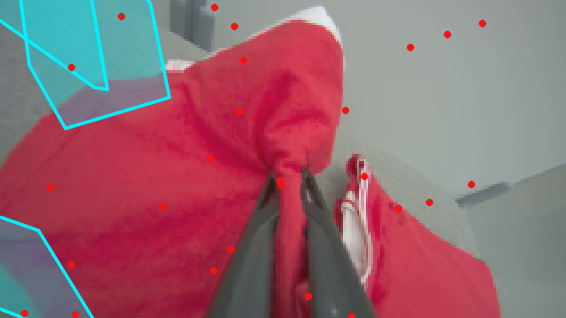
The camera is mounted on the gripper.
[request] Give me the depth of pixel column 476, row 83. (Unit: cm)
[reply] 47.2 cm
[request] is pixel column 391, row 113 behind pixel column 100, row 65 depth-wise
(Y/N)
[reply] Y
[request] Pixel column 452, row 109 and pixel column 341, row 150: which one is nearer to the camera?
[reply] Pixel column 341, row 150
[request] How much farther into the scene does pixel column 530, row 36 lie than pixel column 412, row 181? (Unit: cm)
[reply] 7.9 cm
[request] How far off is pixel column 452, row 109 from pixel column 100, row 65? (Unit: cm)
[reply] 64.7 cm
